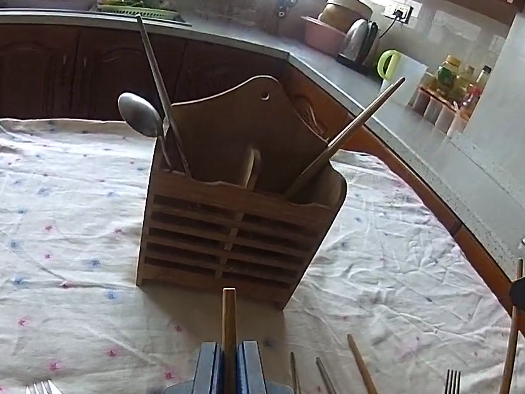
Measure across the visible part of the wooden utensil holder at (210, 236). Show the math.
Actual size ≈ 14.4 cm
Edge pixels: (144, 214), (322, 240)
Apparent size = √((322 − 144)² + (240 − 214)²) = 180 px
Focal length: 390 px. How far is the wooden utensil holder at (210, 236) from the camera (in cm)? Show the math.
Depth = focal length × actual size / apparent size = 390 × 14.4 / 180 = 31.2 cm
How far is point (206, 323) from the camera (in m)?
0.33
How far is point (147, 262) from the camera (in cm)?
32.4
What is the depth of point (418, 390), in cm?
32.8
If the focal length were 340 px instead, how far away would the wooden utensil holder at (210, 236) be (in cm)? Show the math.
Depth = focal length × actual size / apparent size = 340 × 14.4 / 180 = 27.2 cm
